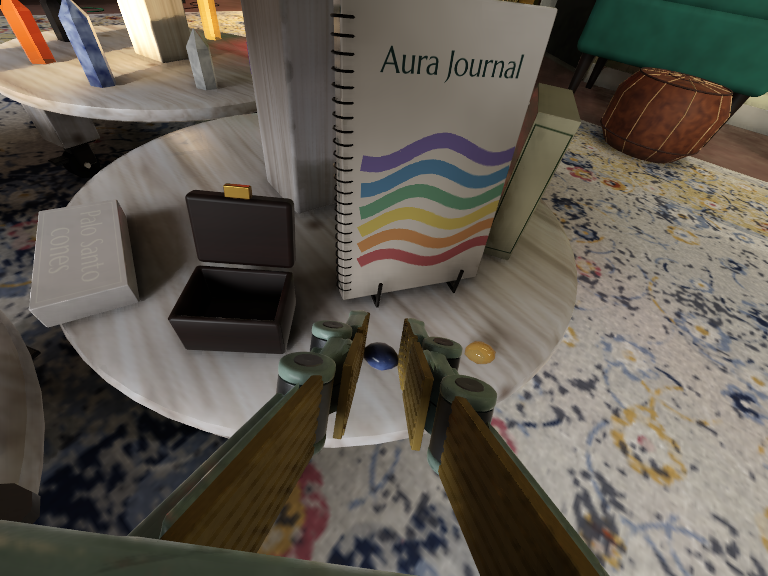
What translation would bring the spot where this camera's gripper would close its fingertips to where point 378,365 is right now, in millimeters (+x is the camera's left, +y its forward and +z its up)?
(3, 11, -12)

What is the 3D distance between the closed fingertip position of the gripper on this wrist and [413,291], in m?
0.130

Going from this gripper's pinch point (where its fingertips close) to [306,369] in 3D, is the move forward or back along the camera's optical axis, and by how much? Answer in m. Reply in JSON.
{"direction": "back", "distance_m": 0.082}

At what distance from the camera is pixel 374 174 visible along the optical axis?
0.752 feet

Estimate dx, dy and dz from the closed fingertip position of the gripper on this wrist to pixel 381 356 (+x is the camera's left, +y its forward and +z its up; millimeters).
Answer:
(1, 10, -6)

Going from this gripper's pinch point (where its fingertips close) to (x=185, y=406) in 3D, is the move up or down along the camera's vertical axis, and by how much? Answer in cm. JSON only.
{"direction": "down", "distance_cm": 4.3}

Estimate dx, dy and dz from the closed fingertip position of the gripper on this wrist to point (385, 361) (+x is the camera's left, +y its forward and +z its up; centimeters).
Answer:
(-0.1, 1.1, -0.9)

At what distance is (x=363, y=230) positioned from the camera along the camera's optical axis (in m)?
0.254

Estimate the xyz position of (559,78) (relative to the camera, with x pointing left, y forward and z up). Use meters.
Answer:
(-0.983, 1.833, 1.173)

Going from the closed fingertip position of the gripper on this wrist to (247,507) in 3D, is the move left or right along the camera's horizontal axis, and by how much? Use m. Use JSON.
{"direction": "left", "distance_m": 0.030}

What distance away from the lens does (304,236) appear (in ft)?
1.167

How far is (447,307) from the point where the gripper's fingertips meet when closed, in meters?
0.130

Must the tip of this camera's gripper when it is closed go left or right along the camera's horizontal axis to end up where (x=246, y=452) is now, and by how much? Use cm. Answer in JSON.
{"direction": "left", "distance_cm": 3.0}

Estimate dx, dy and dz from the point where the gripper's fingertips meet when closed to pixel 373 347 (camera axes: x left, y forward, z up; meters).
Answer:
(0.006, 0.015, -0.001)

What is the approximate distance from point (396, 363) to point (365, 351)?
0.85 inches

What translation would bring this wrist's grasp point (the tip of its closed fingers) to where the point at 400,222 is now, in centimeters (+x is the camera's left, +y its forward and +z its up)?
(-1.3, 6.5, 9.0)

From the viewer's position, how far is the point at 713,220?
874 millimetres

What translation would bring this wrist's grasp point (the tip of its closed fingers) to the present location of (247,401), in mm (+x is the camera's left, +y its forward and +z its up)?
(95, 31, -42)

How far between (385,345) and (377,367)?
0.61 inches

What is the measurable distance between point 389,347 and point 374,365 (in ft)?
0.052
